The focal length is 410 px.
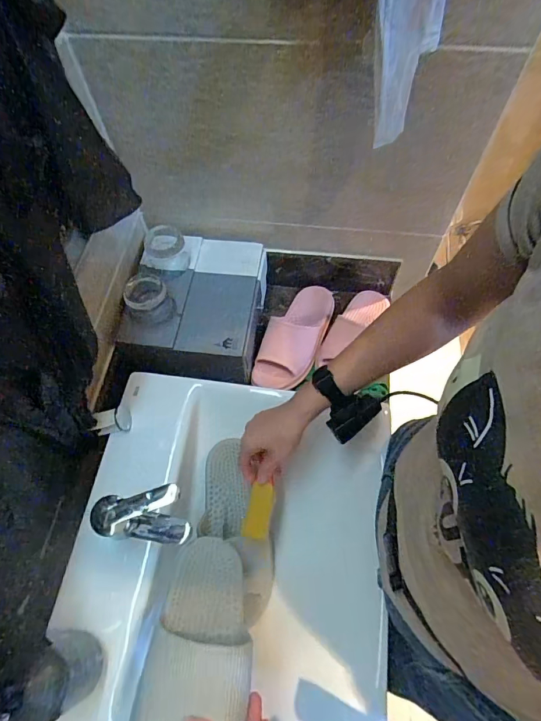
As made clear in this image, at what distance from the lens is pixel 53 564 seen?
0.503 m

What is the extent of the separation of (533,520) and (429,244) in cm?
62.0

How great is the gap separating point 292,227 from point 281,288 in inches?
5.91

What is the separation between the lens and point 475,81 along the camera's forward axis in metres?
0.478

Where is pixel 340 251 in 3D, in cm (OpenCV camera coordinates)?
(13.2, -20.8, 78.0)

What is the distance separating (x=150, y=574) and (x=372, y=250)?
646mm

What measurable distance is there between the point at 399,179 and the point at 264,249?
0.278m

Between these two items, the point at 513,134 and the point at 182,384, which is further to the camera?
the point at 513,134

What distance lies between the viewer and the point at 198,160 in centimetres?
66.6

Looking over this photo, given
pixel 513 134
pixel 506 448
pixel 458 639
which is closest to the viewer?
pixel 506 448

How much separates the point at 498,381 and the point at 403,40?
1.208 feet

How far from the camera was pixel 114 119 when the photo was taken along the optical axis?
64.2 cm

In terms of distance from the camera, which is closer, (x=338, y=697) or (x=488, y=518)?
(x=488, y=518)

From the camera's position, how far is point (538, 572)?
8.14 inches

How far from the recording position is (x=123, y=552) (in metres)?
0.576

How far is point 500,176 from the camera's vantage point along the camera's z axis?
3.913ft

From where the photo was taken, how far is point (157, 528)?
0.522 metres

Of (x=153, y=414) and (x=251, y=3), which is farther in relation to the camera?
(x=153, y=414)

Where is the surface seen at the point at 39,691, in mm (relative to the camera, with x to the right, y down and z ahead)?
(-230, 329, 408)

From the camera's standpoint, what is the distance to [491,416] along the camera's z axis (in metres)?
0.241

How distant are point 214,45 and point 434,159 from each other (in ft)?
1.057

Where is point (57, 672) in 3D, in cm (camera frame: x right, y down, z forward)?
(-22.0, 32.3, 42.4)

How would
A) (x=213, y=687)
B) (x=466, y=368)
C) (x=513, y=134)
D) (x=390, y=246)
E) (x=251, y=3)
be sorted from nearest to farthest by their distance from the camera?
(x=466, y=368) < (x=213, y=687) < (x=251, y=3) < (x=390, y=246) < (x=513, y=134)
